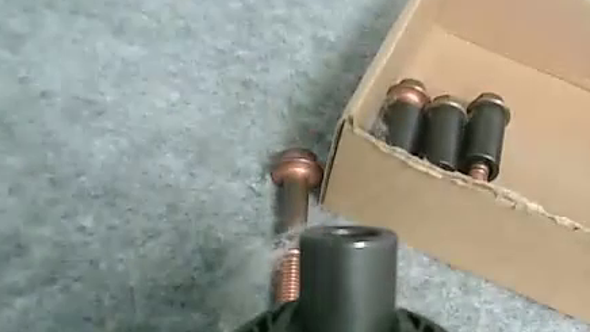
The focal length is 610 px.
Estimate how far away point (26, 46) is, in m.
0.26
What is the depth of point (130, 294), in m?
0.20
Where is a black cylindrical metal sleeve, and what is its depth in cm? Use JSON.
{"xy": [347, 319], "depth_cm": 10.6}
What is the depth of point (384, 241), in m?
0.11
